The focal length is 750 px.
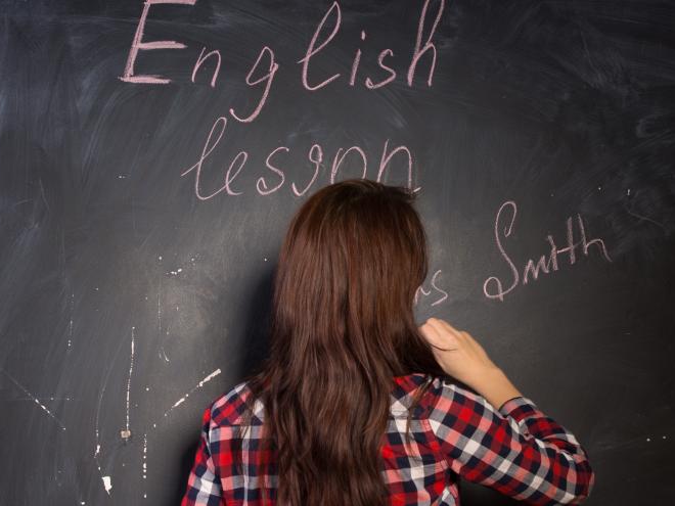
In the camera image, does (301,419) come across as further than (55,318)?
No

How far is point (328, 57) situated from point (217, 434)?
830mm

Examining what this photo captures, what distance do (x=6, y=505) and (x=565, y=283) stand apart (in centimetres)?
119

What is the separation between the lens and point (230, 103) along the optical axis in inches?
60.2

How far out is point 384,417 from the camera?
0.98 m

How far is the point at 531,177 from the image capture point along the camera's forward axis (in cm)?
156

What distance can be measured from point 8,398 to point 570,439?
3.45 ft

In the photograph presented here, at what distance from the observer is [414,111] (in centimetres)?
155

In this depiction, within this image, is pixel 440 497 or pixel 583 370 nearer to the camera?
pixel 440 497

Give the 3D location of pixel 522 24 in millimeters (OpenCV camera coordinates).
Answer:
(389, -483, 1568)

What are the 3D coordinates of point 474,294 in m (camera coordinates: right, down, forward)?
(0.28, 0.09, 1.55)

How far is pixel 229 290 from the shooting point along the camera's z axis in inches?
59.8

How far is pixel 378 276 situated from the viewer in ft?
3.29

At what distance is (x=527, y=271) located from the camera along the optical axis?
155 cm

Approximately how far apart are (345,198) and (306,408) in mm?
288

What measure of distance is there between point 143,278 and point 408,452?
0.72 metres

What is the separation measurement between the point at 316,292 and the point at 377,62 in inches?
27.9

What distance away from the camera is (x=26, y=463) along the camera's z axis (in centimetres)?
147

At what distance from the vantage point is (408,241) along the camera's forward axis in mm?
1031

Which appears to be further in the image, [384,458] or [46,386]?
[46,386]

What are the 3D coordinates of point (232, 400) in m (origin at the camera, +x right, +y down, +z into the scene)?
(-0.15, 0.21, 1.06)
